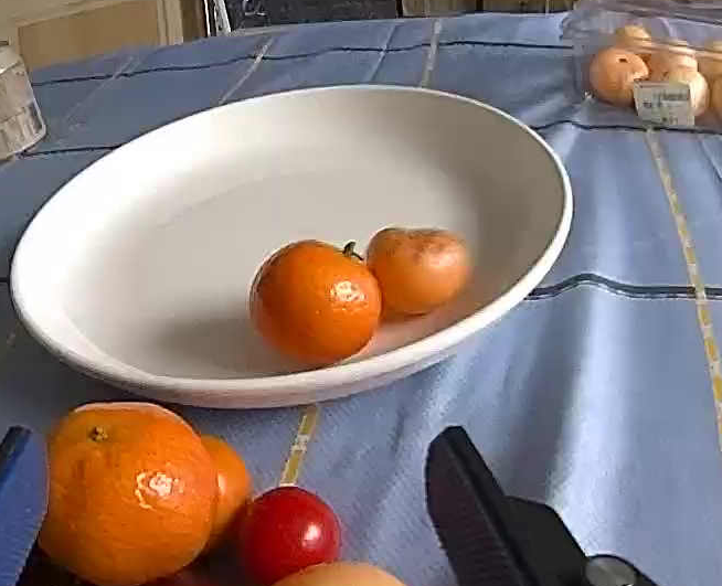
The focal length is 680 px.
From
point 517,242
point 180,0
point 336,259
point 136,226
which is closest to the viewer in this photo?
point 336,259

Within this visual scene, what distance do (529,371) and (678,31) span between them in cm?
29.0

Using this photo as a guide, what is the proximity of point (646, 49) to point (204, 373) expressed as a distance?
1.201 feet

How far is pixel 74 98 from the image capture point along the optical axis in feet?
1.904

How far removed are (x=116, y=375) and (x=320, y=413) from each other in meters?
0.074

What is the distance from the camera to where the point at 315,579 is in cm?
15.5

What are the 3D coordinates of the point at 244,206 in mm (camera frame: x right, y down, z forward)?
(-62, -46, 359)

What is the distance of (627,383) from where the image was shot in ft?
0.771

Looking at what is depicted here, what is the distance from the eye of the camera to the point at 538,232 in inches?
10.72

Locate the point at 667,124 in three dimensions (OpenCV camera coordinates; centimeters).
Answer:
(19.9, -10.3, 39.3)

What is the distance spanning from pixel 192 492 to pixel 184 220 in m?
0.232

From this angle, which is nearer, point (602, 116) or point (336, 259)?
point (336, 259)

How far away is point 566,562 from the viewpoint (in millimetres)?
84

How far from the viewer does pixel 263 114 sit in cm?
40.0

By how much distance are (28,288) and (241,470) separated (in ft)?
0.459

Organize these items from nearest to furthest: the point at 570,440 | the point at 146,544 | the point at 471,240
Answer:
the point at 146,544 < the point at 570,440 < the point at 471,240

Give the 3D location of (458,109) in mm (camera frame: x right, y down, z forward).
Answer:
(56, -99, 362)

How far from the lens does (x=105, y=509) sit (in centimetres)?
13.5

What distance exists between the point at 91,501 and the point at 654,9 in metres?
0.439

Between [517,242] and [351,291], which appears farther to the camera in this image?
[517,242]

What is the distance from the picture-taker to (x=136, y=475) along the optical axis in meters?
0.140

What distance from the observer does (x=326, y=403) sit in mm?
246

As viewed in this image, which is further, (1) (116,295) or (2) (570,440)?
(1) (116,295)
